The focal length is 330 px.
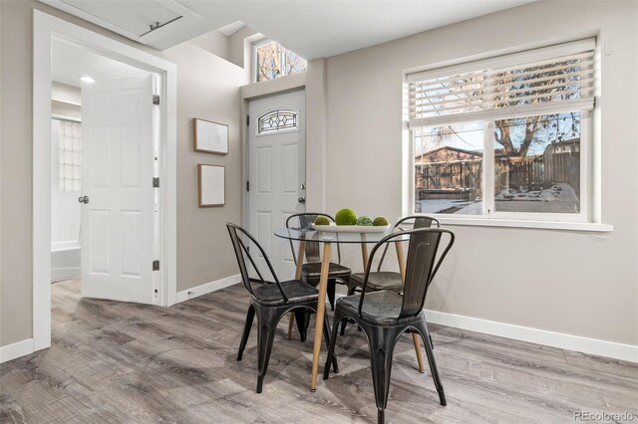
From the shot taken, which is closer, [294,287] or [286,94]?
[294,287]

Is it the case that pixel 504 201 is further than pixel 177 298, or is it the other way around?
pixel 177 298

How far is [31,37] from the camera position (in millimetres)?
2201

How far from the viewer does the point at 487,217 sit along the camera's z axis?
2654 millimetres

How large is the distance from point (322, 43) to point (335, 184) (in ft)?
4.28

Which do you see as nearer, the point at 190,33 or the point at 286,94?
the point at 190,33

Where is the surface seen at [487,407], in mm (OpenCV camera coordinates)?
(842, 976, 1634)

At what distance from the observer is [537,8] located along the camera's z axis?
7.63 feet

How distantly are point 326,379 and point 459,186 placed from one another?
6.19ft

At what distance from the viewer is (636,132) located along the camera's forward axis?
2.06 meters

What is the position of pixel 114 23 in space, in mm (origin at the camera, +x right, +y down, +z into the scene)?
(-1621, -1495, 2596)

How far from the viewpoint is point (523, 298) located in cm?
243

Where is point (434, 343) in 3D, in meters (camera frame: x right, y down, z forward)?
(0.83, 0.96, 2.38)

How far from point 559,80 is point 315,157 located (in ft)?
6.79

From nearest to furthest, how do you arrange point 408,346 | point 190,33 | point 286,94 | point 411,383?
1. point 411,383
2. point 408,346
3. point 190,33
4. point 286,94

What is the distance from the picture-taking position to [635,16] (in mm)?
2055

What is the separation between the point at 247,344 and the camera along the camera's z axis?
2340mm

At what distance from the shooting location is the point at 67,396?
67.6 inches

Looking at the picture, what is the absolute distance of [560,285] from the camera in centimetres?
231

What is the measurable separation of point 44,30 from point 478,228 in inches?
137

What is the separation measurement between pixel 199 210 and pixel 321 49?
206 centimetres

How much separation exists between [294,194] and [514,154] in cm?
216

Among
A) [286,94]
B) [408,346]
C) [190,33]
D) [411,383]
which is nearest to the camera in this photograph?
[411,383]
